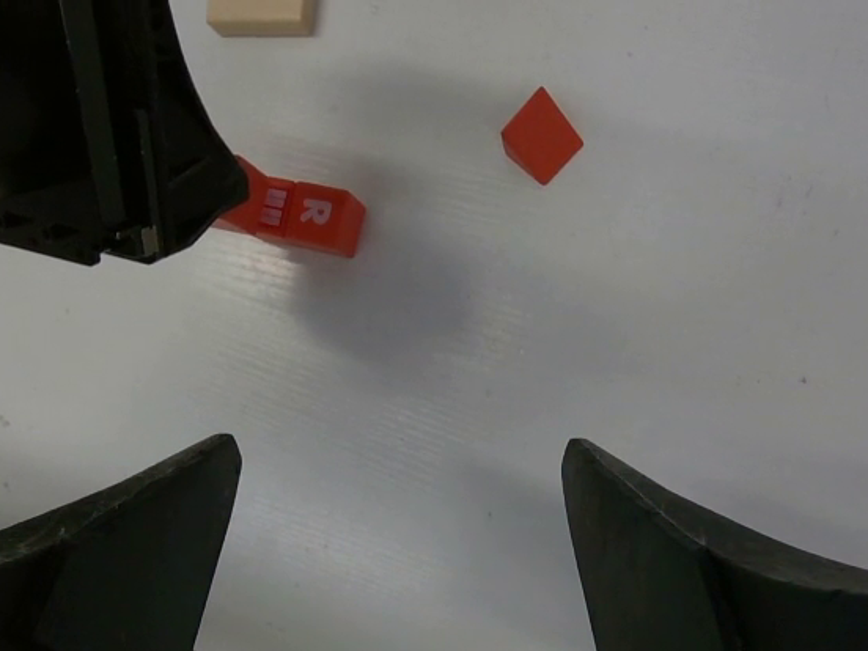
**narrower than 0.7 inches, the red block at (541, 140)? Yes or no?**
no

